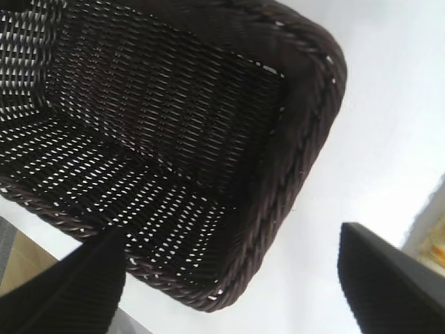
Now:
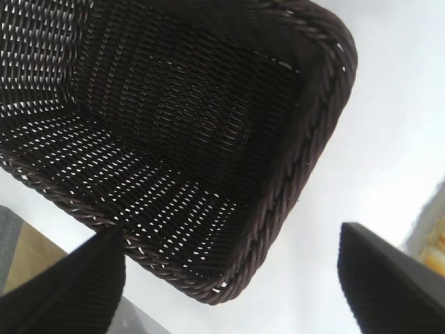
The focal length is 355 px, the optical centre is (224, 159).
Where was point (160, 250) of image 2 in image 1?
[153, 260]
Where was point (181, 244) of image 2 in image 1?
[172, 252]
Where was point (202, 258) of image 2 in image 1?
[195, 265]
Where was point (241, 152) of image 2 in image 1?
[227, 155]
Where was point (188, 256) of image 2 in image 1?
[180, 264]
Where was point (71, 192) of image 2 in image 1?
[56, 204]
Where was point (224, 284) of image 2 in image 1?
[220, 292]
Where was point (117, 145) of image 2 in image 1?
[98, 151]
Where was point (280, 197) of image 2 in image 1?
[274, 206]
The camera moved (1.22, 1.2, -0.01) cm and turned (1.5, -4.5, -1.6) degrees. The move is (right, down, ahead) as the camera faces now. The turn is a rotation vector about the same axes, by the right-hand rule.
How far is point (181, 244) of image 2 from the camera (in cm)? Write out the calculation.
Match in image 1: (172, 252)
Lens distortion: small
Corrected for the turn = (172, 252) rotated by (-1.5, 4.5, 1.6) degrees = (197, 260)
Parallax in x = 197 - 181 = 16 px
Pixels from centre = 197 - 224 = -27 px
Depth = (focal length · move right - pixels from centre · move ahead) / parallax = (355 · 1.22 - (-27) · (-0.01)) / 16 = (433.1 - 0.27) / 16 = 432.83 / 16 = 27.1 cm
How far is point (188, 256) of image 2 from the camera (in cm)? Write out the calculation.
Match in image 1: (180, 264)
Lens distortion: small
Corrected for the turn = (180, 264) rotated by (-1.5, 4.5, 1.6) degrees = (205, 273)
Parallax in x = 205 - 188 = 17 px
Pixels from centre = 205 - 224 = -19 px
Depth = (focal length · move right - pixels from centre · move ahead) / parallax = (355 · 1.22 - (-19) · (-0.01)) / 17 = (433.1 - 0.19) / 17 = 432.91 / 17 = 25.5 cm
